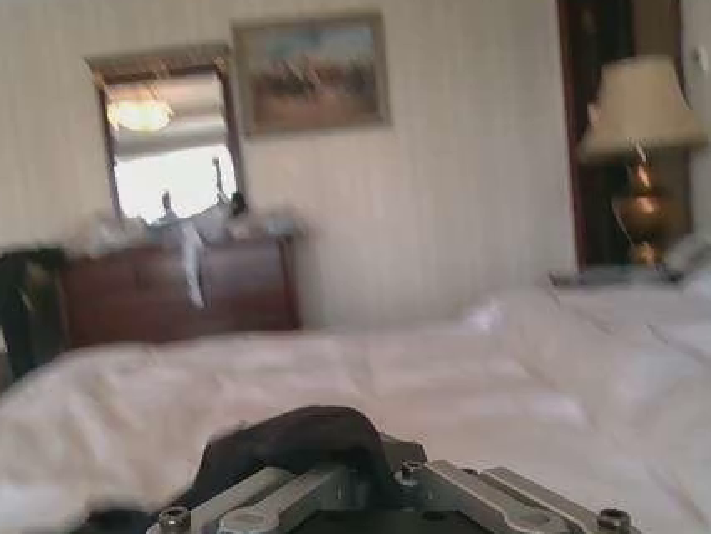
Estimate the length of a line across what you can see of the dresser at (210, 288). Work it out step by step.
True size ≈ 113.6 cm
Endpoints: (61, 302), (293, 281)
Size in the image = √((293 - 61)² + (302 - 281)²) = 233 px
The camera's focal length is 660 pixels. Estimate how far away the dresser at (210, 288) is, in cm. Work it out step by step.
Depth = focal length · true size / size in the image = 660 · 113.6 / 233 = 321.8 cm
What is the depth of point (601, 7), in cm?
337.6
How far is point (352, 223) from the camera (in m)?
3.616
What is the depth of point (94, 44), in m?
3.466
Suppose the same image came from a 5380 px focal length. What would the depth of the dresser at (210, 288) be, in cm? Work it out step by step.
Depth = focal length · true size / size in the image = 5380 · 113.6 / 233 = 2623.0 cm
